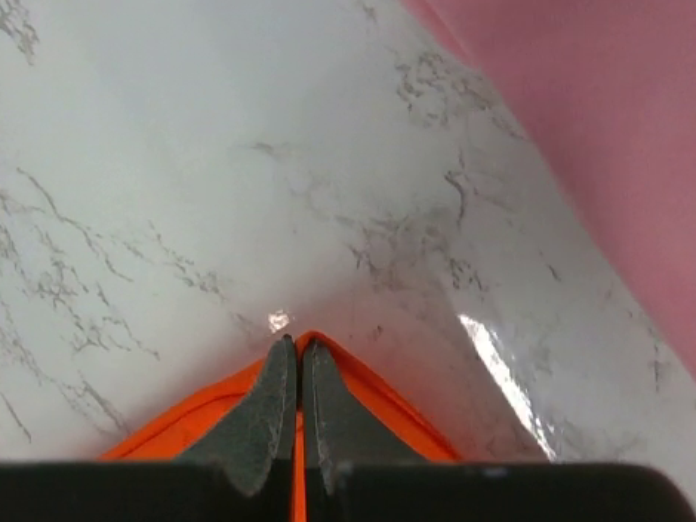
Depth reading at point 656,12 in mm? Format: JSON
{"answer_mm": 99}
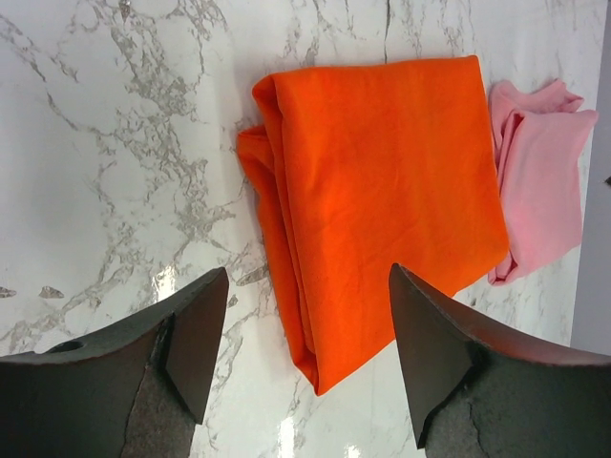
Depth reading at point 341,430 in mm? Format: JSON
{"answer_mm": 299}
